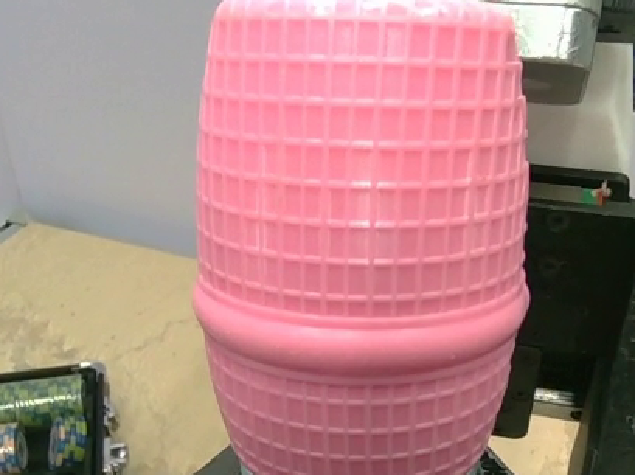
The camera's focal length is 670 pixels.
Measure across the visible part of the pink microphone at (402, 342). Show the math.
True size ≈ 3.8 cm
Edge pixels: (207, 342), (513, 342)
Size in the image = 513 − 207 = 306 px
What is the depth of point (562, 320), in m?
0.17
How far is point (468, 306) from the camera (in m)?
0.08
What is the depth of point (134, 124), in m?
0.69
